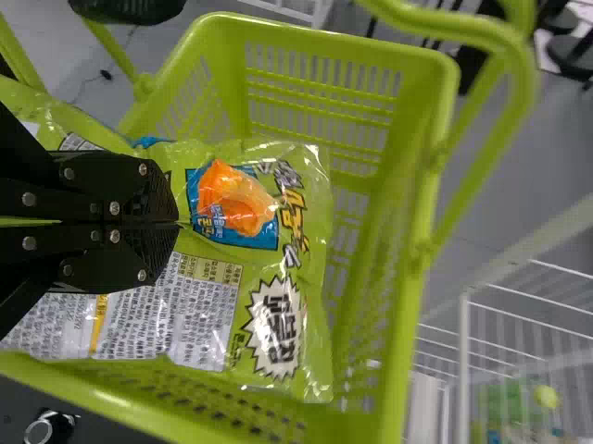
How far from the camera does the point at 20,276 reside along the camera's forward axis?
103mm

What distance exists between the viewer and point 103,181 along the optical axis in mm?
123

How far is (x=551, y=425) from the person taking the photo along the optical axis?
0.54 metres

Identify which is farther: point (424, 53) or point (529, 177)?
point (529, 177)

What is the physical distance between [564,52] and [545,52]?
96mm

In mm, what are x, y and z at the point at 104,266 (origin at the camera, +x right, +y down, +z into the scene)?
(-67, 16, 123)

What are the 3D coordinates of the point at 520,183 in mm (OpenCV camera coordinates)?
(966, -160, 1595)

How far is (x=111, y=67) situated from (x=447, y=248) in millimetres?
1704

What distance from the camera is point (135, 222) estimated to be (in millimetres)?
141

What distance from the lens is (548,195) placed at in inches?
62.12

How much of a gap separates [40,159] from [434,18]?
13.0cm

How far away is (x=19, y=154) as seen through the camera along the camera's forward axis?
0.10 m

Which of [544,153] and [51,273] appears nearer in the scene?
[51,273]

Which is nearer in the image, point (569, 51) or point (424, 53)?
point (424, 53)

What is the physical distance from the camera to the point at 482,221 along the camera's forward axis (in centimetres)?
145.9

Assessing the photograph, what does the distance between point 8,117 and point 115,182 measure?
3.9 cm

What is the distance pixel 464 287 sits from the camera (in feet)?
1.51

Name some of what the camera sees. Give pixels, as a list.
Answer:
- green snack bag (299, 213)
- green basket (372, 111)
